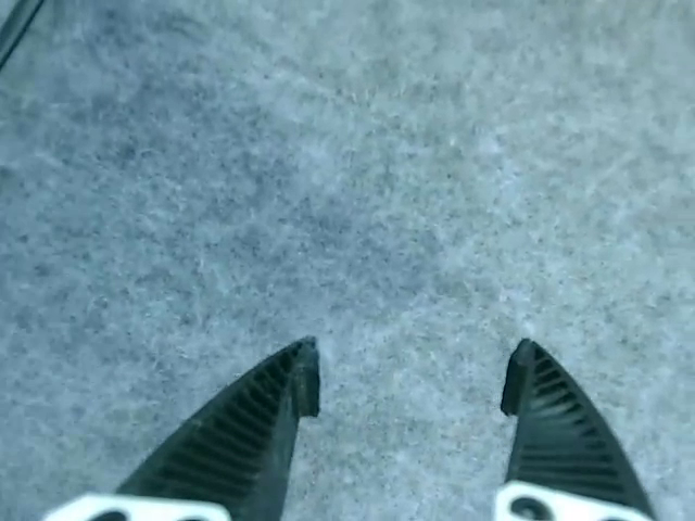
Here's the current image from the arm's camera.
### The spot at pixel <439, 493> is how far from the camera? Measure in cm. Roughly is fine.
15

### what is distance between the spot at pixel <439, 493> and the spot at pixel <362, 272>
Measure in cm. Roughly is fine.
7

### Next, the distance between the spot at pixel <671, 334> and the spot at pixel <588, 122>. Measure in cm. Roughly is fine.
7

### The spot at pixel <588, 122> is how far from the camera? Measure in cm. Roughly is fine.
15

### How far does the camera sit from the spot at pixel <22, 296>? Measure in cm. Roughly is fine.
14

### i need the depth for the spot at pixel <362, 272>
Measure in cm. Roughly is fine.
15

